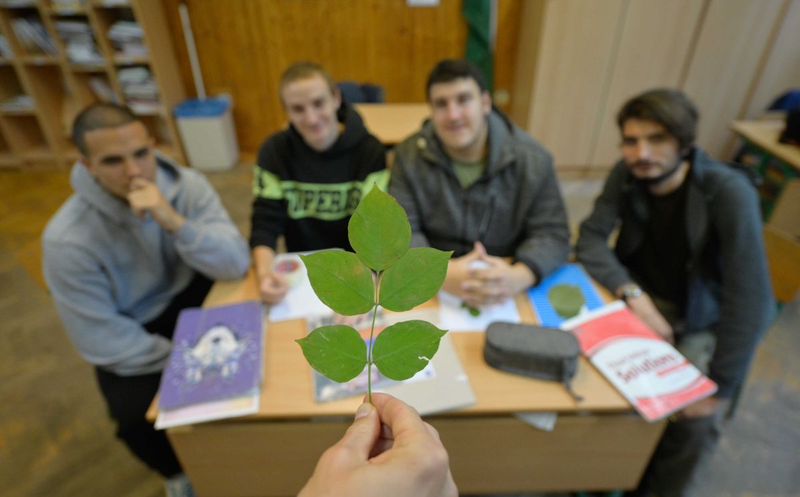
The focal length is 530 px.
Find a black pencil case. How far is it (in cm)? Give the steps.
Position in the image: (533, 352)
Edges: (487, 339), (577, 364)
Span in the image = sqrt((577 - 487)**2 + (364 - 339)**2) = 93 px
Real span ~ 19.1 cm
Depth = focal length * real span / span in the image = 530 * 19.1 / 93 = 108.8 cm
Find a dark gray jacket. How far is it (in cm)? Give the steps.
Position in the image: (708, 264)
Edges: (615, 165), (761, 333)
Span in the image = sqrt((761 - 615)**2 + (333 - 165)**2) = 223 px
Real span ~ 54.6 cm
Depth = focal length * real span / span in the image = 530 * 54.6 / 223 = 129.8 cm
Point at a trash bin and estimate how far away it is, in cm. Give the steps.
Position in the image: (208, 133)
Edges: (193, 99), (223, 169)
Span in the image = sqrt((223 - 193)**2 + (169 - 99)**2) = 76 px
Real span ~ 46.6 cm
Depth = focal length * real span / span in the image = 530 * 46.6 / 76 = 325.0 cm
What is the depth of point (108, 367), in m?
1.307
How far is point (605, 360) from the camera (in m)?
1.115
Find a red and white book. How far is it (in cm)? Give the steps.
Position in the image: (639, 361)
Edges: (580, 315), (693, 401)
Span in the image = sqrt((693 - 580)**2 + (401 - 315)**2) = 142 px
Real span ~ 29.8 cm
Depth = focal length * real span / span in the image = 530 * 29.8 / 142 = 111.2 cm
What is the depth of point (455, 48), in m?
3.224
